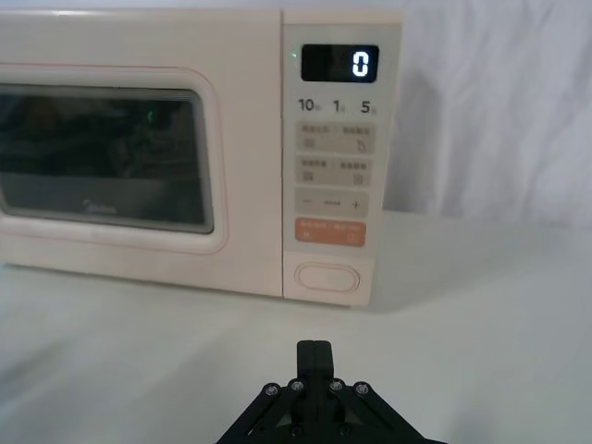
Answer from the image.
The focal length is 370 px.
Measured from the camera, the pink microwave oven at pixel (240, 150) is twenty-nine centimetres away.
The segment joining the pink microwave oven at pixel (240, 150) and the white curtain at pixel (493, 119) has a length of forty-four centimetres.
